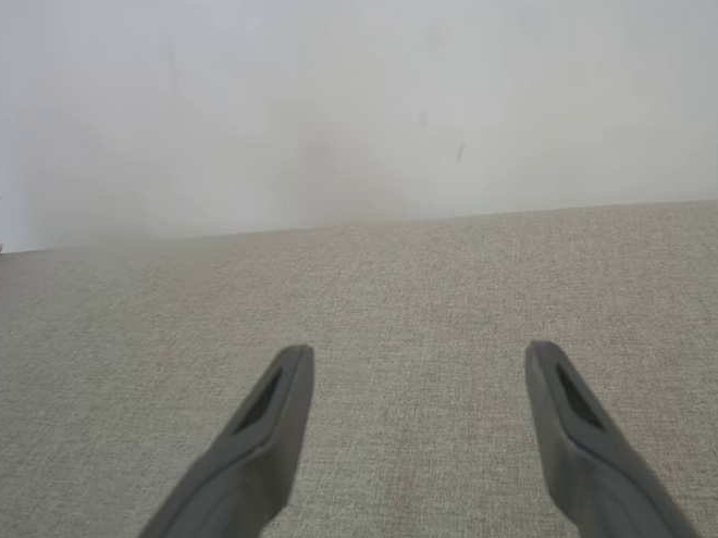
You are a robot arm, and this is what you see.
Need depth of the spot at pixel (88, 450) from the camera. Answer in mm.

232 mm.

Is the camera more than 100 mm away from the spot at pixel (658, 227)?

Yes.

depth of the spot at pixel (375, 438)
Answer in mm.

200 mm.

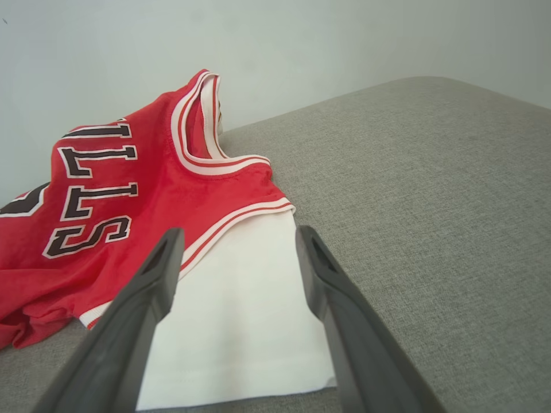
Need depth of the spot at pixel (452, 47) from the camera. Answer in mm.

553 mm.

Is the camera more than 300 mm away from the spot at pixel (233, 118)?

Yes.

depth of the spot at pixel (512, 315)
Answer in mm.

141 mm.

